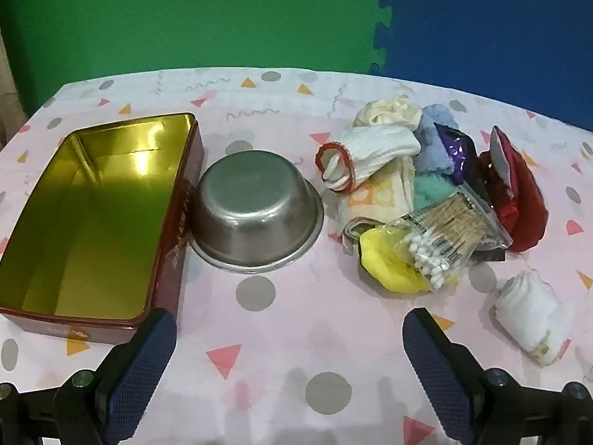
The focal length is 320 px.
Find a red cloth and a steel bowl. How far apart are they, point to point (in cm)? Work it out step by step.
Red cloth: at (523, 194), depth ≈ 23.1 cm
Steel bowl: at (258, 209), depth ≈ 25.1 cm
Offset in the image plane ≈ 23.5 cm
Depth offset = 25.1 − 23.1 = 2.0 cm
Straight-line distance = √(offset in the image plane² + depth offset²) = √(23.5² + 2.0²) = 23.6 cm
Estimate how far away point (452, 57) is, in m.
0.422
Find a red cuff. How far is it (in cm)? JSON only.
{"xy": [370, 154], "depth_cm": 24.8}
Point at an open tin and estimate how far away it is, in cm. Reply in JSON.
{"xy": [94, 219], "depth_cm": 29.3}
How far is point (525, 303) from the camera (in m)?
0.197
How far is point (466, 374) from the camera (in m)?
0.069
